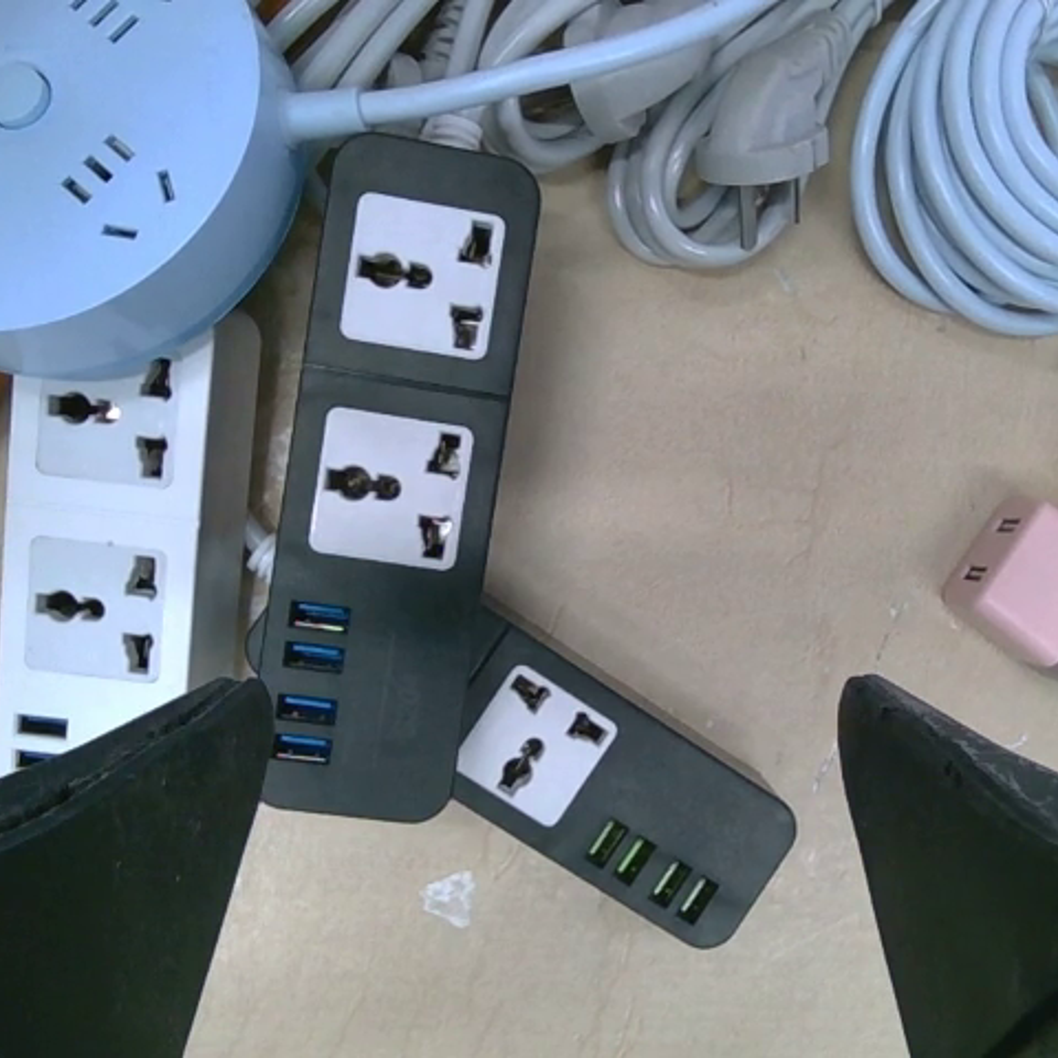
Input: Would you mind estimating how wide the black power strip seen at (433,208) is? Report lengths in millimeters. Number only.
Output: 47
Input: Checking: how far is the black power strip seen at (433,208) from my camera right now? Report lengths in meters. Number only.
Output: 0.218
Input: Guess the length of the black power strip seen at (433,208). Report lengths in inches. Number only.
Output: 6.2
